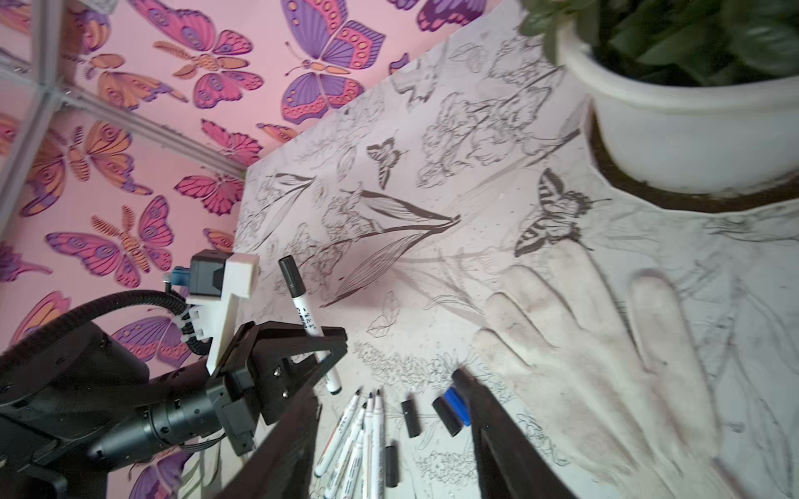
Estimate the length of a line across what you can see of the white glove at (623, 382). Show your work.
True size ≈ 12.8 cm
Opposite edges: (553, 442), (687, 329)
Size in pixels = √((687 - 553)² + (442 - 329)²) = 175 px
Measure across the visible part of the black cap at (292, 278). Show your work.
True size ≈ 3.5 cm
Opposite edges: (284, 257), (299, 295)
Size in pixels = √((299 - 284)² + (295 - 257)²) = 41 px
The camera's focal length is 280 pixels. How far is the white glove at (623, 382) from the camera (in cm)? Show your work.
Distance = focal length · true size / size in pixels = 280 · 12.8 / 175 = 20.5 cm
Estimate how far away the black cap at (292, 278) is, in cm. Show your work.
Distance = focal length · true size / size in pixels = 280 · 3.5 / 41 = 23.9 cm
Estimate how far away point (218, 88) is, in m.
0.571
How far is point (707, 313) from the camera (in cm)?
20.0
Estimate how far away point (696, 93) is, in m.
0.119
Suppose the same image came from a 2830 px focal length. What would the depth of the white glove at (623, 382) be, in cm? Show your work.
Distance = focal length · true size / size in pixels = 2830 · 12.8 / 175 = 207.0 cm
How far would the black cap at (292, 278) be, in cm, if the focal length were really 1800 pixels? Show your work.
Distance = focal length · true size / size in pixels = 1800 · 3.5 / 41 = 153.7 cm
